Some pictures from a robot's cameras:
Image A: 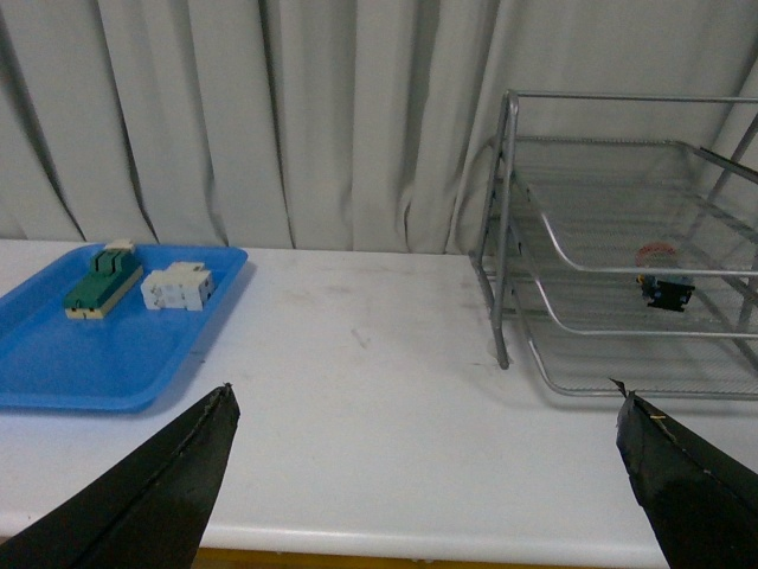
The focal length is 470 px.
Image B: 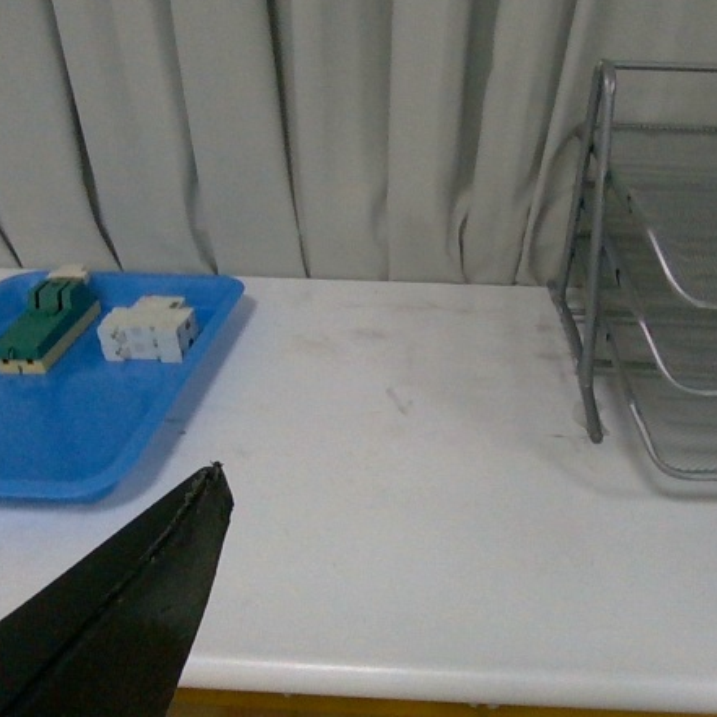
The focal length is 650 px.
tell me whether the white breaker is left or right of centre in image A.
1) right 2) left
2)
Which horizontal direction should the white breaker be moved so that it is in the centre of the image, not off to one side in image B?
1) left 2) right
2)
